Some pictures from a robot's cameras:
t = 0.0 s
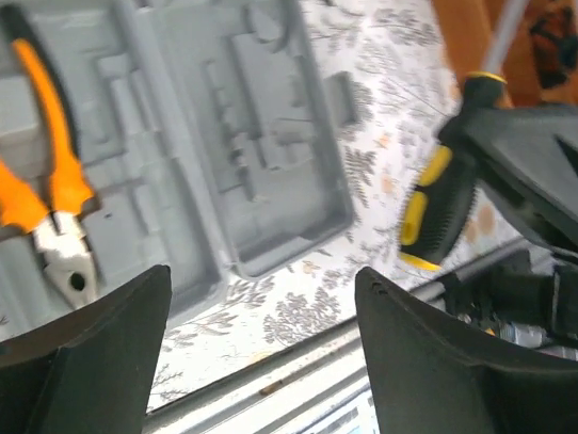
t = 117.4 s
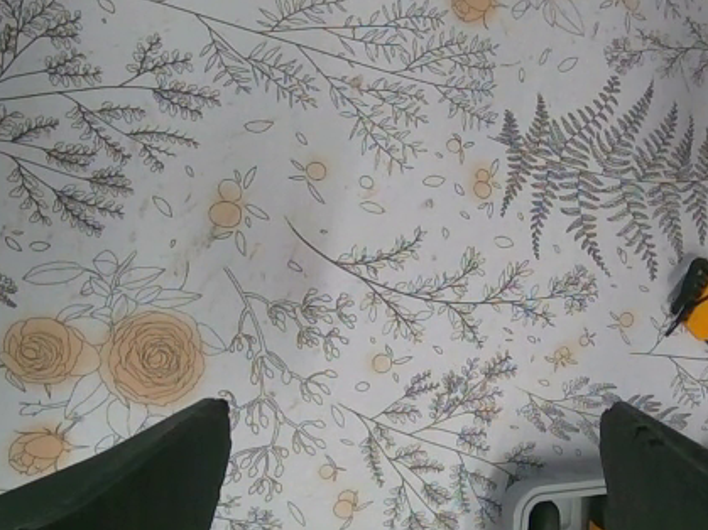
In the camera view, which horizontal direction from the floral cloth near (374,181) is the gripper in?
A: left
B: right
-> B
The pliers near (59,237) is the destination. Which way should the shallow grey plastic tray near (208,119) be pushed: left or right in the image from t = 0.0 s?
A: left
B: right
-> A
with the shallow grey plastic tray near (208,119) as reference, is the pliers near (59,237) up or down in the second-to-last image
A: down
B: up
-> A
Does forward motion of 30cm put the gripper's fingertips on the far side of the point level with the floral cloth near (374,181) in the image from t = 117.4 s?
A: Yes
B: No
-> A
